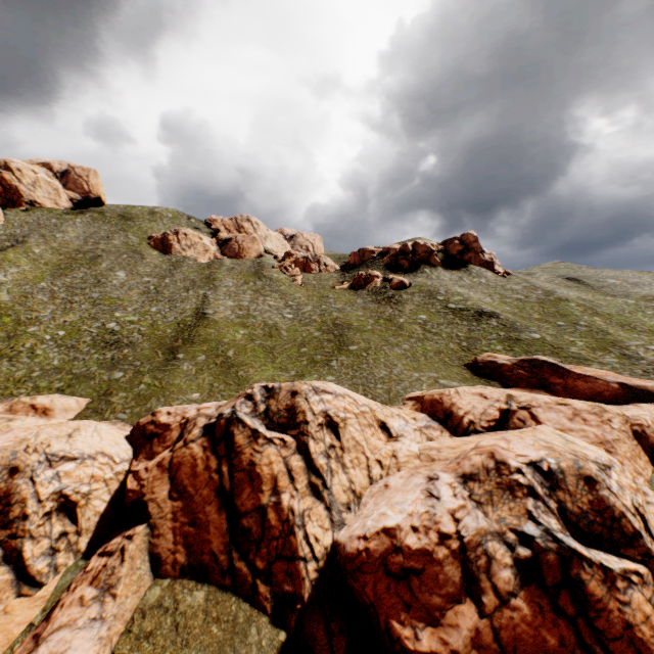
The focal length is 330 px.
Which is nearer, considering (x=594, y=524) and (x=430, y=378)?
(x=594, y=524)

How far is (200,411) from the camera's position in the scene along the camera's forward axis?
2312 centimetres

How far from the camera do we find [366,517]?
17.0 metres

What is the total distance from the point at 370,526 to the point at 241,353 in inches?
1116

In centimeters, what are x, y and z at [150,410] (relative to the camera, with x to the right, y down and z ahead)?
(-1650, 780, 3061)

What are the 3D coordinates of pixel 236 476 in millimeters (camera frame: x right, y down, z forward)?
(-5250, 8691, 18984)

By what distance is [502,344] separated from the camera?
40844 millimetres

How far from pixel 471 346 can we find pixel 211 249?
5774 centimetres

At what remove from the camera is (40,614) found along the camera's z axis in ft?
52.6

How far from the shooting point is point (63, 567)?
17.9 m

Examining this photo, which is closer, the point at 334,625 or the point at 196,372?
the point at 334,625

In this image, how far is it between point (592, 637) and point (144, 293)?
6125cm

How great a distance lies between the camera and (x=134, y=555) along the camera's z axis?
1734 cm

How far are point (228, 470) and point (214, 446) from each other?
2.00 meters

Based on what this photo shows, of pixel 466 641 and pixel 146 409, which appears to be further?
pixel 146 409

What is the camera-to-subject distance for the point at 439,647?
13.0 m

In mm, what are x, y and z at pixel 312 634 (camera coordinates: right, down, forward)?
(-666, 13807, 14703)

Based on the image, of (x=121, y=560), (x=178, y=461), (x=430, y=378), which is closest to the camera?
(x=121, y=560)

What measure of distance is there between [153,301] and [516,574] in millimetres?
54720

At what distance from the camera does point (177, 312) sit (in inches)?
1967

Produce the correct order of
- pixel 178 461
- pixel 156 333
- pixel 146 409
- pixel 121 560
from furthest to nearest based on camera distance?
pixel 156 333, pixel 146 409, pixel 178 461, pixel 121 560

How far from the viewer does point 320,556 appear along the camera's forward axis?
54.6ft

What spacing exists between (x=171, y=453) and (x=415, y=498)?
15035 mm
